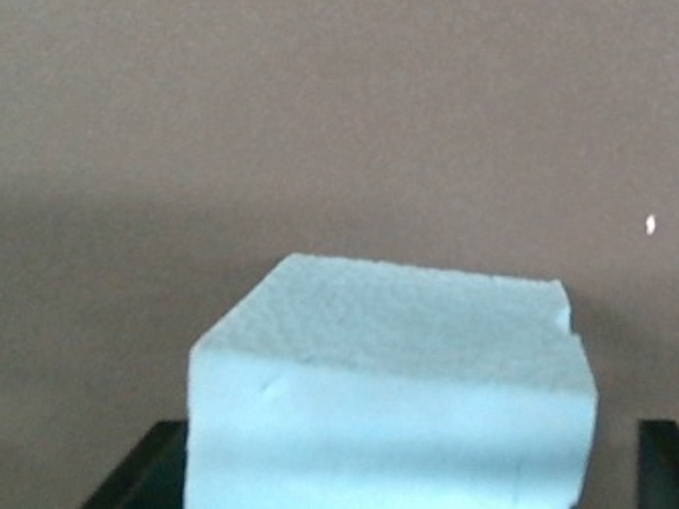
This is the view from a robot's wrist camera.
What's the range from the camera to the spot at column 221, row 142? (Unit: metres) 0.162 m.
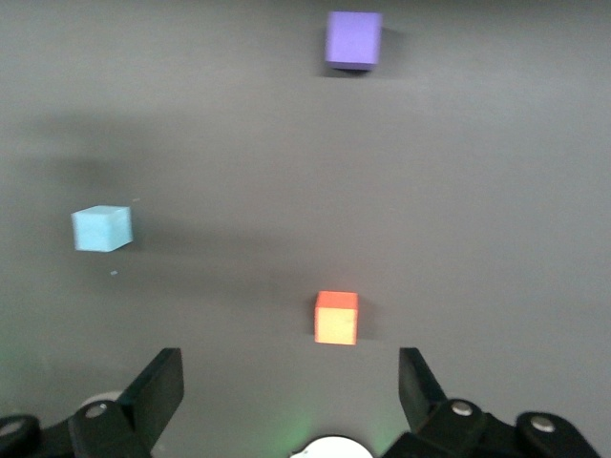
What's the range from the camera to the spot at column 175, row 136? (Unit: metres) 0.588 m.
